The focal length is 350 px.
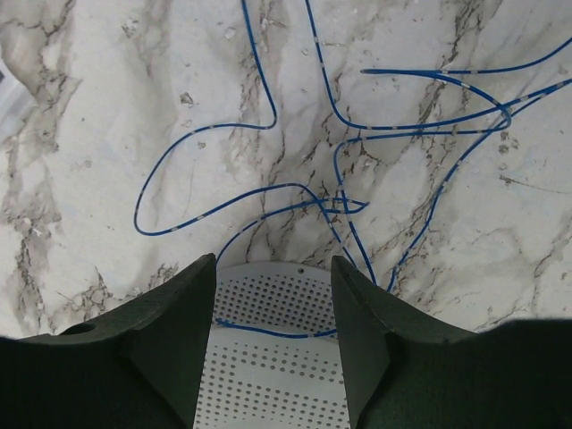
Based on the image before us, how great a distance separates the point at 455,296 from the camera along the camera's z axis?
213mm

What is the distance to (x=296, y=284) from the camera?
22.0 cm

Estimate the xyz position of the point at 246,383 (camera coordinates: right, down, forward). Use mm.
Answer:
(-20, 79, 167)

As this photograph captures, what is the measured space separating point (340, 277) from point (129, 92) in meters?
0.158

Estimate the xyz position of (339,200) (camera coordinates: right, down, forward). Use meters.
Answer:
(0.029, -0.010, 0.201)

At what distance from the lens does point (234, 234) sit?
0.216m

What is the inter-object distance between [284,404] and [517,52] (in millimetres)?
203

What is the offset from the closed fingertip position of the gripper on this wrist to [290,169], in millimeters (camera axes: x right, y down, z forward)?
(8, -47, 49)

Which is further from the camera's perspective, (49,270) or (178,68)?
(49,270)

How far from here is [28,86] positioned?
198 mm

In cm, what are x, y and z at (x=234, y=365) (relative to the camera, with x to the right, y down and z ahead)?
(-2.6, 6.9, 16.4)

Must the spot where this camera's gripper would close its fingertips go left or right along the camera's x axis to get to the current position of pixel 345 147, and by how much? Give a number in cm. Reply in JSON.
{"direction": "right", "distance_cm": 3.7}

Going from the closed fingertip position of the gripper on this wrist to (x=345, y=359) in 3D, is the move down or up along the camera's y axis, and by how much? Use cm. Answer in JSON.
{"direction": "down", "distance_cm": 2.7}

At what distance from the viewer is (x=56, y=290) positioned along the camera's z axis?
0.246m

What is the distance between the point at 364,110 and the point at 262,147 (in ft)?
0.191

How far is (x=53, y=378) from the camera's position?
0.049 metres

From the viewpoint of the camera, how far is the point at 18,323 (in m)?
0.260

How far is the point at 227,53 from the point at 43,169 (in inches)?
5.39

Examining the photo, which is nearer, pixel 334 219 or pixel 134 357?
pixel 134 357

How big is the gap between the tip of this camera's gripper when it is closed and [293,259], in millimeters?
69

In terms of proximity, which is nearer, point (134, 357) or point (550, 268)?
point (134, 357)

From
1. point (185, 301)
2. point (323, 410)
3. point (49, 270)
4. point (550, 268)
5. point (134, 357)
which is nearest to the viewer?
point (134, 357)

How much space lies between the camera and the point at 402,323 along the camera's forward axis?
7.6 cm

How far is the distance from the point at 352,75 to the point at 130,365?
0.163 meters

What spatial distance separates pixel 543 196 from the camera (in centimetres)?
18.7

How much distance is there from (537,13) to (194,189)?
19.4 cm

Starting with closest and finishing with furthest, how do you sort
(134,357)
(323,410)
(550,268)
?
(134,357) < (323,410) < (550,268)
